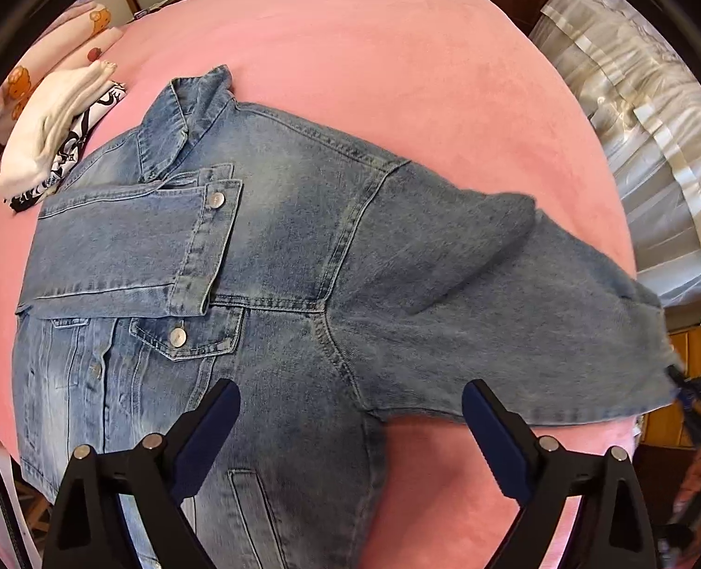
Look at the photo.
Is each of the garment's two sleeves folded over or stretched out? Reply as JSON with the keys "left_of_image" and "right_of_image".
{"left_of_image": "folded over", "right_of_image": "stretched out"}
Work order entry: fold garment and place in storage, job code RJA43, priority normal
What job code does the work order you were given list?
The job code is RJA43.
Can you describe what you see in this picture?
A blue denim jacket lies on a pink surface with one sleeve folded across its front and the other stretched out, with some folded fabrics at the upper left and my dark grippers in the foreground.
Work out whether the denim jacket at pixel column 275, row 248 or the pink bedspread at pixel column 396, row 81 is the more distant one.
pink bedspread
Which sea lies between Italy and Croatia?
The Adriatic Sea
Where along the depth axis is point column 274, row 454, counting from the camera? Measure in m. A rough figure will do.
0.18
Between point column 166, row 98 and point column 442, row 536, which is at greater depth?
point column 166, row 98
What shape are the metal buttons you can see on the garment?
Round
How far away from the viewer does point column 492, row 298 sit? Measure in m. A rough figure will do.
0.22
